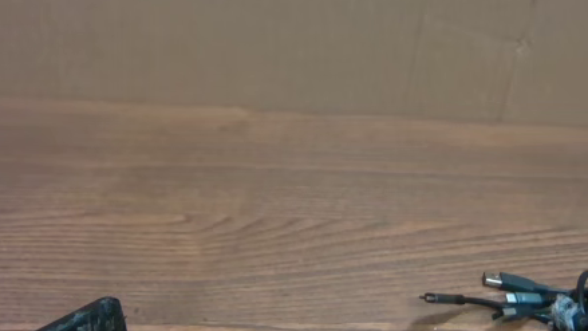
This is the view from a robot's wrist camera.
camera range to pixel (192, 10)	0.544 m
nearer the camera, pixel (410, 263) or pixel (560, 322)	pixel (560, 322)
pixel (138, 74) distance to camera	0.582 m
